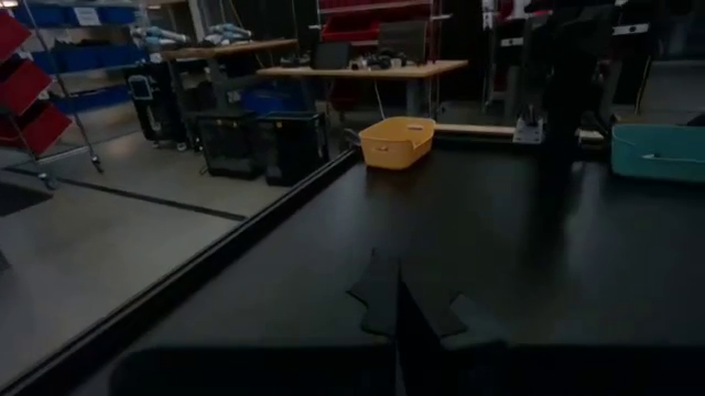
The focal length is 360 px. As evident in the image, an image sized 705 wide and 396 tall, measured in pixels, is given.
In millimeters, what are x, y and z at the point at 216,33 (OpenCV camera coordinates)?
(-1511, -1834, 3866)

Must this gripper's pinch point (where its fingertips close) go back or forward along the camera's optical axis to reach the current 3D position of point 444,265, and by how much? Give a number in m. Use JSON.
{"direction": "forward", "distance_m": 0.276}

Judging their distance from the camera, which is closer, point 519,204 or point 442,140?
point 519,204

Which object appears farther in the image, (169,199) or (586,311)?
(169,199)

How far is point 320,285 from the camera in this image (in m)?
0.37

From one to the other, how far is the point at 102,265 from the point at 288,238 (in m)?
2.02

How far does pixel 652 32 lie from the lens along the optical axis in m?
0.41

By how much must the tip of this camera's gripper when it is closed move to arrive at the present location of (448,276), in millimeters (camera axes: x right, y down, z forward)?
(87, 59, 260)

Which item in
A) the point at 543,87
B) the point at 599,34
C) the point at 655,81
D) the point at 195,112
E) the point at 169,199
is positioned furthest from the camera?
the point at 655,81

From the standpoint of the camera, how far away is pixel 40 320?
1.59 metres

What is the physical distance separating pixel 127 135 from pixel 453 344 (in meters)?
5.48

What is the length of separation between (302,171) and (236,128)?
66.6 cm

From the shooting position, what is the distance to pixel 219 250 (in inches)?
16.55

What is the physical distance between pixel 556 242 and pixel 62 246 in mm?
2714

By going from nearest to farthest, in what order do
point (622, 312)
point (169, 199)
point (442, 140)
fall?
point (622, 312) → point (442, 140) → point (169, 199)

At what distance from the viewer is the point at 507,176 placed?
579 mm

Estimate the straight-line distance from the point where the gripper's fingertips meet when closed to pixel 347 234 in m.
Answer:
0.35

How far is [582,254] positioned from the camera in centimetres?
38.2

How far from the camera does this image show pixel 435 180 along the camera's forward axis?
58.4cm

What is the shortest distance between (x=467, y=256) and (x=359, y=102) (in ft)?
11.15

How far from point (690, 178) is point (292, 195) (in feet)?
1.86

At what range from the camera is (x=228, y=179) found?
9.896 feet

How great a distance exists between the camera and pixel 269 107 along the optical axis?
3.49 meters

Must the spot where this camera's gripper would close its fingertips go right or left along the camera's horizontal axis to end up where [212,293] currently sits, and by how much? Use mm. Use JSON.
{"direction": "left", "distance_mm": 160}

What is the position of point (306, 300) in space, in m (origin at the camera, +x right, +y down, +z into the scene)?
(-0.048, 0.099, 0.354)

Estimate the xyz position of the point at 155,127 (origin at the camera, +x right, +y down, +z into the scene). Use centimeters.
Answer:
(-227.2, -84.9, 404.5)

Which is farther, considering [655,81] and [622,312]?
[655,81]
